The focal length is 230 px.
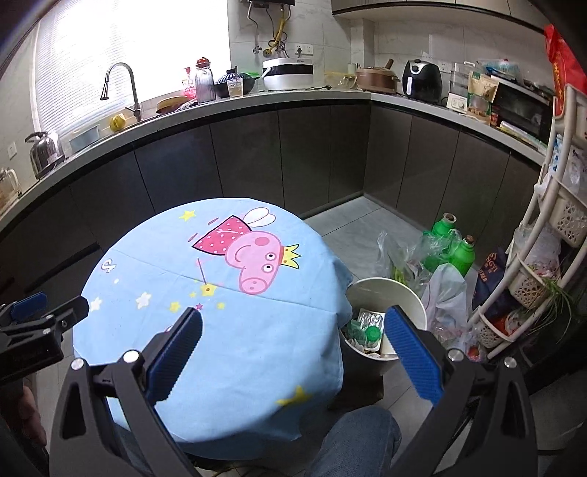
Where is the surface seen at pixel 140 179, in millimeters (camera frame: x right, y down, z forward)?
(-649, -273, 764)

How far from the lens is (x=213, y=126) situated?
0.834 meters

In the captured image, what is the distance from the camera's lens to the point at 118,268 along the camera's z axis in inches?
15.71

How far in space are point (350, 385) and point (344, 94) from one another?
1.381 metres

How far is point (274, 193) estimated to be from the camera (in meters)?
1.220

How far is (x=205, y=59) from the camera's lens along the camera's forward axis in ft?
2.762

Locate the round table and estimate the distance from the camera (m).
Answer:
(220,330), 0.301 m

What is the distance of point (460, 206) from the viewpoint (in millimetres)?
1005

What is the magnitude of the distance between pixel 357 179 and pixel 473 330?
4.082 ft

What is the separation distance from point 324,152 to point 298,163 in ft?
0.624

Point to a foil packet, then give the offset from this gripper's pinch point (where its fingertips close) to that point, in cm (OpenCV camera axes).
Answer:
(368, 317), offset (17.6, 14.0, 37.2)

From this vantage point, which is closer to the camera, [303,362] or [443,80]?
[303,362]

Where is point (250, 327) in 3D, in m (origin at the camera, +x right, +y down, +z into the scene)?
(-0.064, 0.120, 0.304)

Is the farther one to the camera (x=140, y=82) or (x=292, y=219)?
(x=140, y=82)

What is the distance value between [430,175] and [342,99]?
67.6 cm

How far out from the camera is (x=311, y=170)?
127.3 cm

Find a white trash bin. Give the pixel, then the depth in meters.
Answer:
(389, 293), 0.486 meters

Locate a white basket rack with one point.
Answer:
(569,225)

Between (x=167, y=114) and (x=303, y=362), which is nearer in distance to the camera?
(x=303, y=362)

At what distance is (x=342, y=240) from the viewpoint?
1.312m

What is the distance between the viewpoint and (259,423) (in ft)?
0.670
